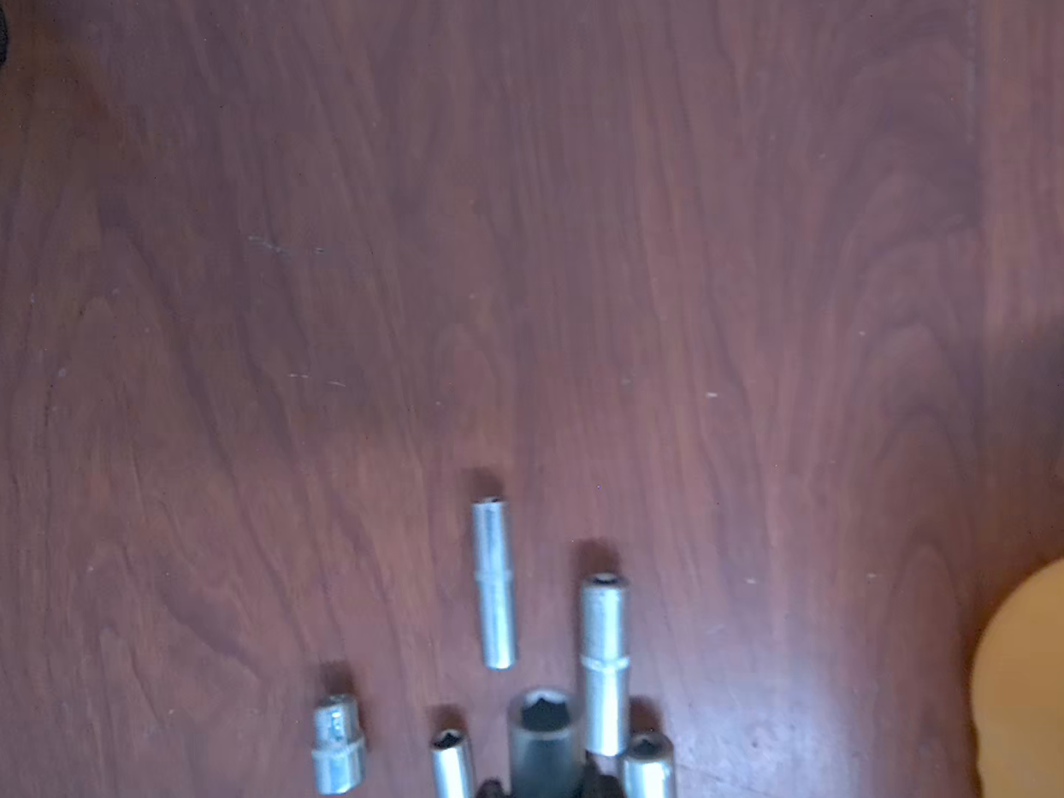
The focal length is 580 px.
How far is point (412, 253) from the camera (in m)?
0.172
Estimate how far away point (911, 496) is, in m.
0.179
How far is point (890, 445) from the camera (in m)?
0.178
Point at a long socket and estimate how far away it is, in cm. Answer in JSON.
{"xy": [493, 569], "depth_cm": 17.3}
